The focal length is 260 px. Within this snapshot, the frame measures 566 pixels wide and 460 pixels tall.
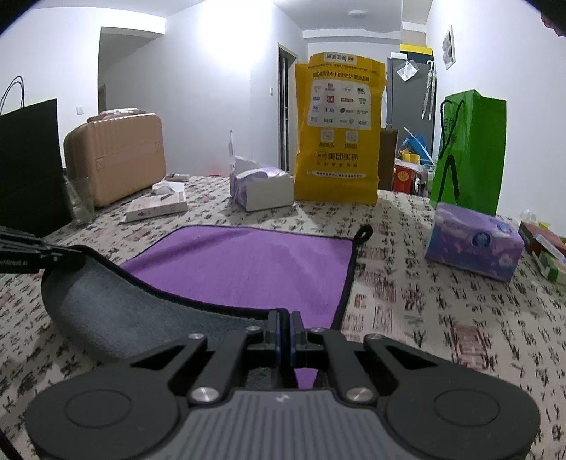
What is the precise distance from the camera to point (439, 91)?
6.584 ft

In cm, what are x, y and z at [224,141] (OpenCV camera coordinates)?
(-71.7, -134.0, 285.6)

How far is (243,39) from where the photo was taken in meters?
2.19

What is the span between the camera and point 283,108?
11.328 feet

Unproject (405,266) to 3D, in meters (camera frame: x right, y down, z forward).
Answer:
(0.155, 0.015, 0.314)

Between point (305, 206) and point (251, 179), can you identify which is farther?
point (305, 206)

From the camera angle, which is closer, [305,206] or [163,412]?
[163,412]

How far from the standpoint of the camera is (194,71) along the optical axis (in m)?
2.52

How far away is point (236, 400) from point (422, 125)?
10.415 ft

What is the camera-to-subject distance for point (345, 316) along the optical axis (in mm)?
237

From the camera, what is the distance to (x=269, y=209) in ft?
1.67

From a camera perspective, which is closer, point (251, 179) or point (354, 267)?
point (354, 267)

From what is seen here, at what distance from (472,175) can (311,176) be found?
0.32 metres

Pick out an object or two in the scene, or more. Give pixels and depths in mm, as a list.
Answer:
- towel (248,265): 311 mm

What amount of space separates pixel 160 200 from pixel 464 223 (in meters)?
0.56

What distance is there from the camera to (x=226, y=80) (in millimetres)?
2490

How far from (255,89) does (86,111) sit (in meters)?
1.95

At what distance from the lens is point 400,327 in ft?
0.72
